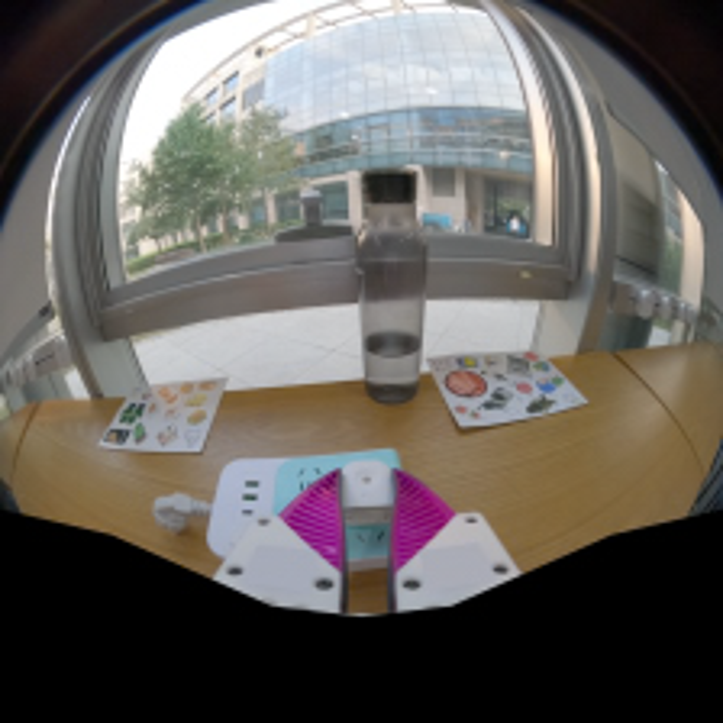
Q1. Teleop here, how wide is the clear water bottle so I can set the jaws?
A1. Approximately 0.061 m.

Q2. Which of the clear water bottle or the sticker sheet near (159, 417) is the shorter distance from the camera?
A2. The clear water bottle is nearer.

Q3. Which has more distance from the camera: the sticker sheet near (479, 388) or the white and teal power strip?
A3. The sticker sheet, by depth.

